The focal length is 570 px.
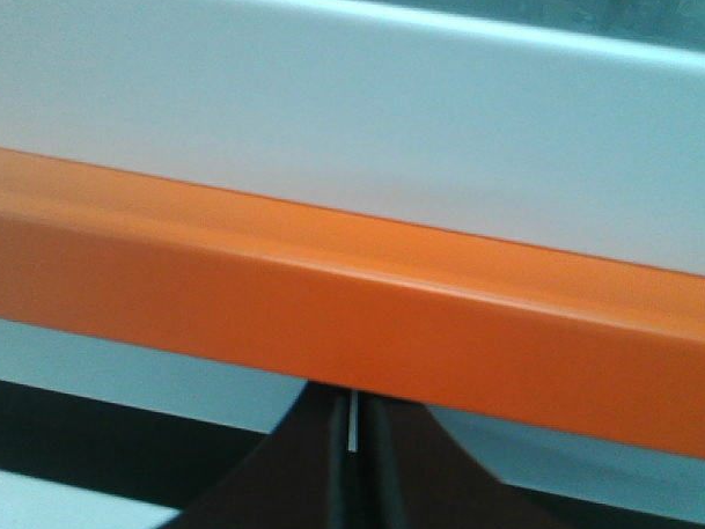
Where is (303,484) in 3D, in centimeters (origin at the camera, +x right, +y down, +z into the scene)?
(-0.6, 2.7, 7.0)

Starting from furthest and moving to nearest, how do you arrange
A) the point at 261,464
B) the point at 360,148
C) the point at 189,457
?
the point at 189,457, the point at 360,148, the point at 261,464

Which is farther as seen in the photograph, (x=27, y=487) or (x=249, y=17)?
(x=27, y=487)

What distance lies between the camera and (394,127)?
0.303ft

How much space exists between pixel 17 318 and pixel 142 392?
54 millimetres

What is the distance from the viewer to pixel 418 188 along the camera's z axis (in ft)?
0.318

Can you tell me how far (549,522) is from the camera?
0.063 m

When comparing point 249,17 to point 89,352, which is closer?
point 249,17

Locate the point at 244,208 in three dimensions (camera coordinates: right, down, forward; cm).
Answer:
(-1.9, -1.0, 10.0)

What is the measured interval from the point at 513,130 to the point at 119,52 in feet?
0.217

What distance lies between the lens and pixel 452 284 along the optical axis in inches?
3.46

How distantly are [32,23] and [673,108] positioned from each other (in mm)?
103

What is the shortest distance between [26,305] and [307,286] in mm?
49

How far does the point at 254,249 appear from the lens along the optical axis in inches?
3.50

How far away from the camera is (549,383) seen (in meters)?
0.091

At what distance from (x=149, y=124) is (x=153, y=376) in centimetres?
7.1

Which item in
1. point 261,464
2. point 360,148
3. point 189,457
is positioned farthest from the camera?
point 189,457

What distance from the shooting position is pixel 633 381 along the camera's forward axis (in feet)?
0.292

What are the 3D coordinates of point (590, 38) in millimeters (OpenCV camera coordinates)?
(34, -32, 81)

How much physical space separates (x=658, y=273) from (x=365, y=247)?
0.162 feet

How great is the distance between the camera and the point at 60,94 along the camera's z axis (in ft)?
0.335

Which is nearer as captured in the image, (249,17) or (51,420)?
(249,17)

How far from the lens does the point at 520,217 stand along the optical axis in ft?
0.317
